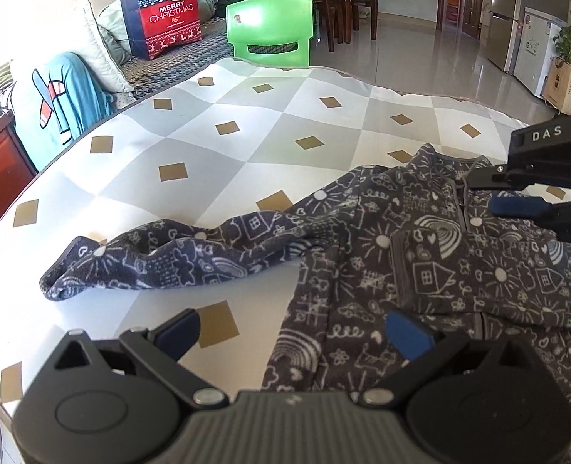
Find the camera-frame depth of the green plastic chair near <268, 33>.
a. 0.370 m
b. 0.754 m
b
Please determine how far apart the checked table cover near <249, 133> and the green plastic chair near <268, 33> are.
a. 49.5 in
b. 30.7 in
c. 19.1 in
c
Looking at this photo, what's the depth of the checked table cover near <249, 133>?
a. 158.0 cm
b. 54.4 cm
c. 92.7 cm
b
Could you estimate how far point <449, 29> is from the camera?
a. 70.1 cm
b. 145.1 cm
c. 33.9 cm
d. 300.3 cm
d
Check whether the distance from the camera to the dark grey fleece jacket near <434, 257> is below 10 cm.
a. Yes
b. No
b
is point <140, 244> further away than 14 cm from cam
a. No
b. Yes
b
